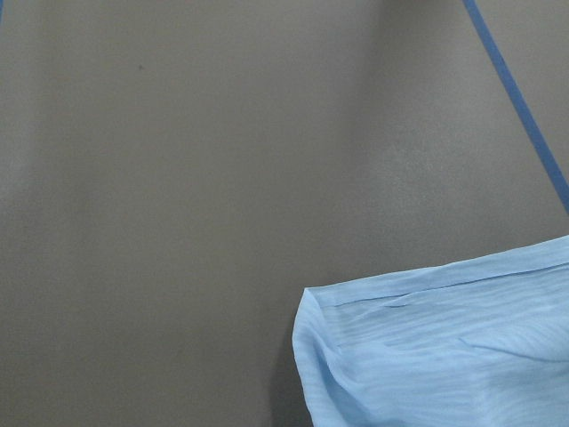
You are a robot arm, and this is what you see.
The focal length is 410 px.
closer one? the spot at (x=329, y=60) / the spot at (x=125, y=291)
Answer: spot at (x=125, y=291)
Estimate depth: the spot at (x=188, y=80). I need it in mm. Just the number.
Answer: 321
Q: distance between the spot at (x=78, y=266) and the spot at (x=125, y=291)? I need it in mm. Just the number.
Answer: 36
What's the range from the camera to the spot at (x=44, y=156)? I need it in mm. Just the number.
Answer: 295
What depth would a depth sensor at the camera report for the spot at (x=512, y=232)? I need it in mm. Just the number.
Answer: 268
